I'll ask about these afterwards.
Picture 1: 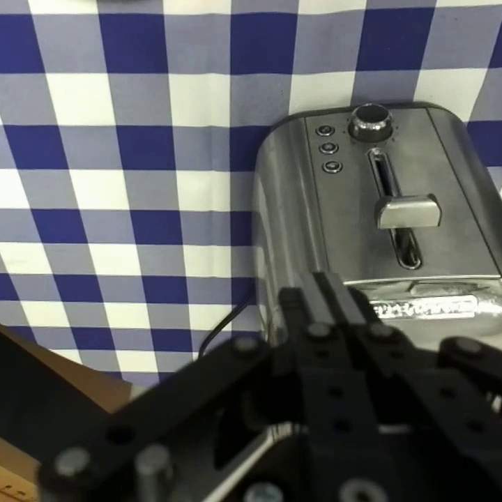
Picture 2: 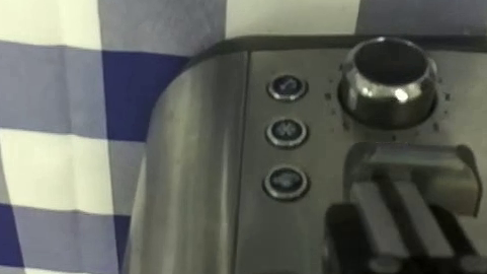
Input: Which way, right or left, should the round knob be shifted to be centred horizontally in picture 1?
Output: left
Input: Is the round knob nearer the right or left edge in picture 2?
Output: right
